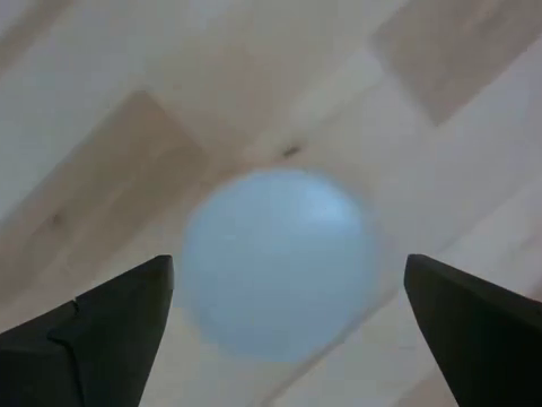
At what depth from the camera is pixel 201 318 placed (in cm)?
8.0

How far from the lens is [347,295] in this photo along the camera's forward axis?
0.085 meters

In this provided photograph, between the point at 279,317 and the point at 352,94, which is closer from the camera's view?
the point at 279,317

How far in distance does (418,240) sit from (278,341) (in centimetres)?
9.6

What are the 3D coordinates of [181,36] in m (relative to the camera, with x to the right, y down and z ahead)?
(-0.032, -0.060, 0.130)

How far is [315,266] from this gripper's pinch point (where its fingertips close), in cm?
2.8

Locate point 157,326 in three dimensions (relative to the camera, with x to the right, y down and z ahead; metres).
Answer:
(-0.029, 0.031, 0.092)

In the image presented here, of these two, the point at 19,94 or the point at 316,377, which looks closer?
the point at 19,94

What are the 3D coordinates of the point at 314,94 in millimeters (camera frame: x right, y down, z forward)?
(16, -41, 140)

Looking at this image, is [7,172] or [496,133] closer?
[7,172]

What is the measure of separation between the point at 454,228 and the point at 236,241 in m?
0.117

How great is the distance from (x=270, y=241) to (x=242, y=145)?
2.70 inches

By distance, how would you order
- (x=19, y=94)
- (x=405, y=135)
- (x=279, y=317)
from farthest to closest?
1. (x=405, y=135)
2. (x=19, y=94)
3. (x=279, y=317)

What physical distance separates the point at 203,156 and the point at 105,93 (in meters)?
0.042

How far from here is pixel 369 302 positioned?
15.9 centimetres

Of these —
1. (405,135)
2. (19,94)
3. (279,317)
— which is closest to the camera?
(279,317)

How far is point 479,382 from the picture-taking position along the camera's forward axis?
3.04 inches

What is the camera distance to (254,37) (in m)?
0.134

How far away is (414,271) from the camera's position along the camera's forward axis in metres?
0.102

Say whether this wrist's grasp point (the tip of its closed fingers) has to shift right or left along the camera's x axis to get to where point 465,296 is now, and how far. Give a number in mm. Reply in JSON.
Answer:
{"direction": "right", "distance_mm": 36}

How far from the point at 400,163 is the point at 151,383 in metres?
0.138

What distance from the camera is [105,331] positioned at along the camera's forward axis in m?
0.067

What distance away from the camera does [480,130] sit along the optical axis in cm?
15.2

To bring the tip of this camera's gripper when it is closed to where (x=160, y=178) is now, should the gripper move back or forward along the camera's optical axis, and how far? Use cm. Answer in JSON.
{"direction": "forward", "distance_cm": 2.8}

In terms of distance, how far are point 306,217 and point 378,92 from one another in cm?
8.6

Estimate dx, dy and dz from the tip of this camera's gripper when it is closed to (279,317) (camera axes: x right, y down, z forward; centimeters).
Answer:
(-0.4, 0.6, -2.7)

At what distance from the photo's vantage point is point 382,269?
15.7 centimetres
